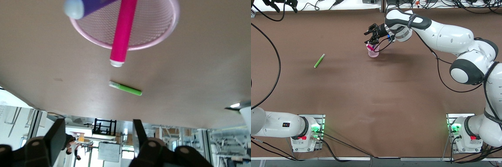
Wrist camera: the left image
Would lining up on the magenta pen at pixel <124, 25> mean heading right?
Yes.
